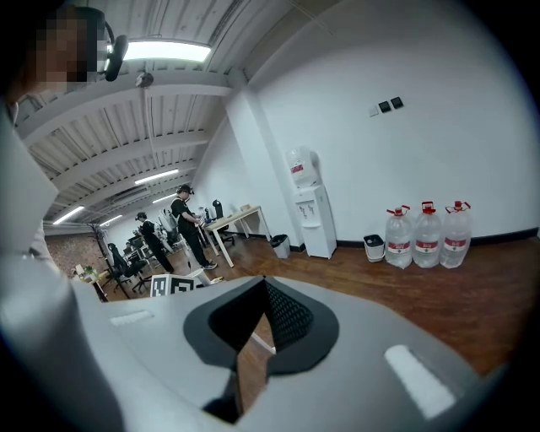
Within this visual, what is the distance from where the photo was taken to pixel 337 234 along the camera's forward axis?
1.51 meters

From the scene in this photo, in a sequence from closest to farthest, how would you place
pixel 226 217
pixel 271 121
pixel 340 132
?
1. pixel 340 132
2. pixel 271 121
3. pixel 226 217

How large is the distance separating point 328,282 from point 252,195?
194.6 centimetres

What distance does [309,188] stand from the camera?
4.405 ft

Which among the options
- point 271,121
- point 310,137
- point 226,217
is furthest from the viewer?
point 226,217

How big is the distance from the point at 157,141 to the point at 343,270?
3956 mm

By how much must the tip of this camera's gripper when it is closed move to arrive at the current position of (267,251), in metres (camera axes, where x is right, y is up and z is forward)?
(0.030, -0.626, 2.055)

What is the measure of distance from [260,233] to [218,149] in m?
2.23

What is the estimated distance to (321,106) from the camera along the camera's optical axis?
1.05 metres

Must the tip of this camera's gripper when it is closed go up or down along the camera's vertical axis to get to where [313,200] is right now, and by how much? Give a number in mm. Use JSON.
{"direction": "up", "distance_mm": 185}

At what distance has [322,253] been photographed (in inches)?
56.55

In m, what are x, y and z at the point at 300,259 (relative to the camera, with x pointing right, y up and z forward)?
(0.457, -0.622, 1.614)

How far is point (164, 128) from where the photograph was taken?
197.0 cm

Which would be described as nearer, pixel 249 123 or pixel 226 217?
pixel 249 123

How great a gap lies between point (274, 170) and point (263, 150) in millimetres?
309

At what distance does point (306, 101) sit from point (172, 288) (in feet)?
5.88

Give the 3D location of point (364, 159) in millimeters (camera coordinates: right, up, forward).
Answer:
(948, 520, 997)

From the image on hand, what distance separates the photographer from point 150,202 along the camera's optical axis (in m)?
4.43

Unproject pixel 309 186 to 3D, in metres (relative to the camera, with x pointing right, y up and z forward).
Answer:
(0.481, 0.294, 1.379)

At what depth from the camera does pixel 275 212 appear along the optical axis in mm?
1841

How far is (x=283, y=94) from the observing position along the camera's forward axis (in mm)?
1253

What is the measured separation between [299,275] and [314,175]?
1133mm

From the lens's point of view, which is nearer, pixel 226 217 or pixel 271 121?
pixel 271 121

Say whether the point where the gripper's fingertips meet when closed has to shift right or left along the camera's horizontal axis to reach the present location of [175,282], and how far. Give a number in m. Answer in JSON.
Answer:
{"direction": "left", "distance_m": 0.179}

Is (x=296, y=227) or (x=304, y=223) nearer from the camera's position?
(x=304, y=223)

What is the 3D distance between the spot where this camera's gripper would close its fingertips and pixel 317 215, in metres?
1.35

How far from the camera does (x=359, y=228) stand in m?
1.28
